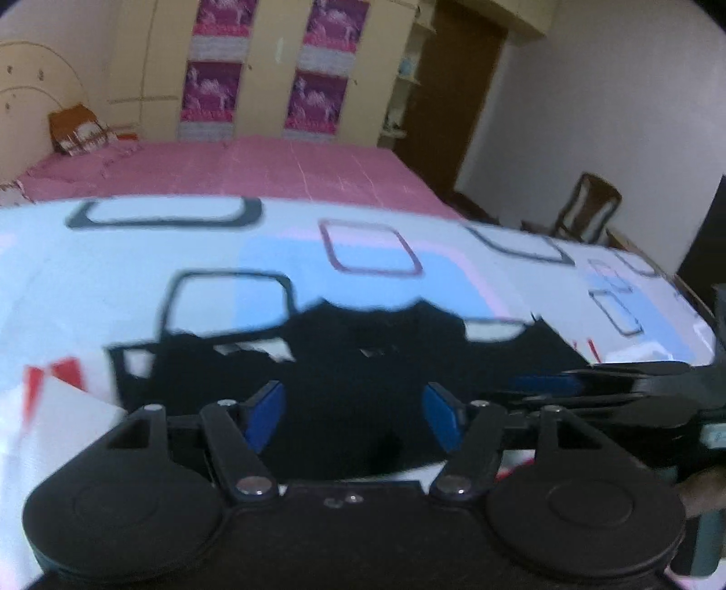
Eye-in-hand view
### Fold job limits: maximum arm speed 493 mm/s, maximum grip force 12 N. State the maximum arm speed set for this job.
The maximum arm speed is 493 mm/s.

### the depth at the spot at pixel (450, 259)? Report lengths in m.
0.42 m

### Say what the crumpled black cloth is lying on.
a pale sheet with rectangle patterns

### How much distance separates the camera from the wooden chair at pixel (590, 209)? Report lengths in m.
1.95 m

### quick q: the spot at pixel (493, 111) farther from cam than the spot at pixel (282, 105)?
yes

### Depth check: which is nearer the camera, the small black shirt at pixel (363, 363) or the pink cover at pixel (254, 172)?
the small black shirt

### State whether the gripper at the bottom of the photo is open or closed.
The gripper is open.

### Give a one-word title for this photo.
Bedroom

